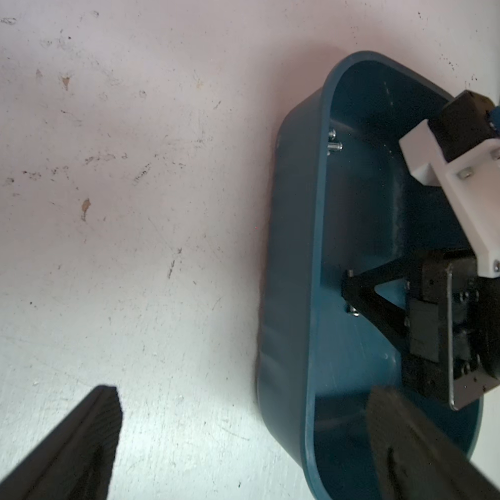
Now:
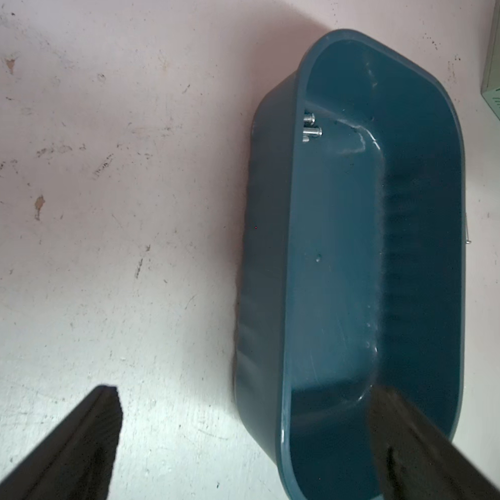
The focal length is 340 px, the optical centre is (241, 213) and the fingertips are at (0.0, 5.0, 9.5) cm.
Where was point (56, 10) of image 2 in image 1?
[106, 34]
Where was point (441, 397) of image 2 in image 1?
[460, 410]
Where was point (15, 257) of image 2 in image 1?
[63, 254]
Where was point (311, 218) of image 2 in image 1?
[331, 228]
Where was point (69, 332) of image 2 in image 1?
[107, 325]
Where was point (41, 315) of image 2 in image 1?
[84, 308]
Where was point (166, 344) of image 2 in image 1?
[194, 342]
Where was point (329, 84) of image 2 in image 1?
[351, 102]
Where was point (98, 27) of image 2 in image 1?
[141, 49]
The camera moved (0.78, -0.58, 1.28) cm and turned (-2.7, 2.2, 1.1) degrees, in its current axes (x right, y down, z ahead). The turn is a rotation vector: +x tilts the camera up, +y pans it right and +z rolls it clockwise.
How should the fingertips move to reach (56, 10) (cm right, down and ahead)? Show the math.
Same point in image 1: (106, 34)
Lens distortion: small
Corrected for the turn = (106, 34) rotated by (2.7, -2.2, -1.1) degrees = (83, 13)
Disparity in x = 83 − 56 = 27 px
Pixels from centre = 83 − 241 = -158 px
Depth = (focal length × move right − pixels from centre × move ahead) / disparity = (340 × 0.78 − (-158) × 1.28) / 27 = (265.2 − (-202.24)) / 27 = 467.44 / 27 = 17.3 cm
Right of the camera ≈ -9.4 cm
Down from the camera ≈ -9.7 cm
From the fingertips = (right, down, depth) − fingertips = (-9.4, -9.7, 17.3) − (0.0, 5.0, 9.5) = (-9.4, -14.7, 7.8) cm
If I closed now, would that point be between the fingertips? no
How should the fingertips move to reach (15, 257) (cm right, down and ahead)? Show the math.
Same point in image 1: (63, 254)
Lens distortion: small
Corrected for the turn = (63, 254) rotated by (2.7, -2.2, -1.1) degrees = (48, 242)
Disparity in x = 48 − 15 = 33 px
Pixels from centre = 48 − 241 = -193 px
Depth = (focal length × move right − pixels from centre × move ahead) / disparity = (340 × 0.78 − (-193) × 1.28) / 33 = (265.2 − (-247.04)) / 33 = 512.24 / 33 = 15.5 cm
Right of the camera = (x − centre x) × depth / focal length = (15 − 241) × 15.5 / 340 = -10.3 cm
Down from the camera = (y − centre y) × depth / focal length = (257 − 213) × 15.5 / 340 = 2.0 cm
From the fingertips = (right, down, depth) − fingertips = (-10.3, 2.0, 15.5) − (0.0, 5.0, 9.5) = (-10.3, -3.0, 6.0) cm
If I closed now, would that point be between the fingertips? no
